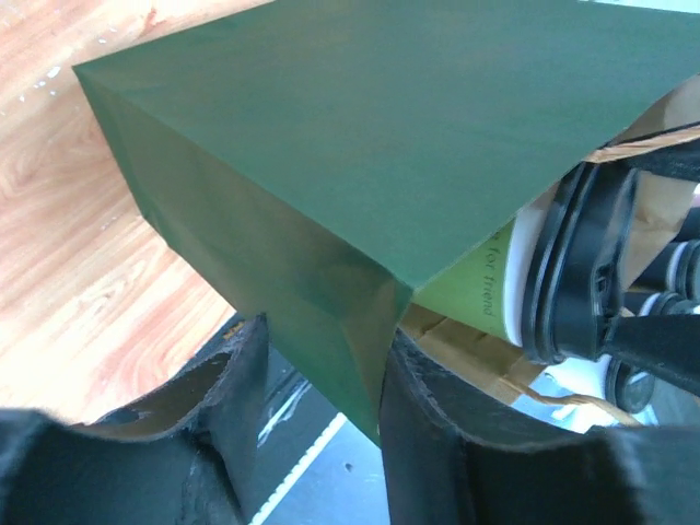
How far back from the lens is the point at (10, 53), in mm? It's 281 millimetres away.
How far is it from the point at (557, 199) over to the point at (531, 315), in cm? ~4.0 centimetres
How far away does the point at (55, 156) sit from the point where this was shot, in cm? Approximately 30.1 centimetres.
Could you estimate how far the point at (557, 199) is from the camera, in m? The depth is 0.157 metres.
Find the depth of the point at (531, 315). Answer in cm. 16.4 centimetres from the camera.
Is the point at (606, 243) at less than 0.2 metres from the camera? Yep
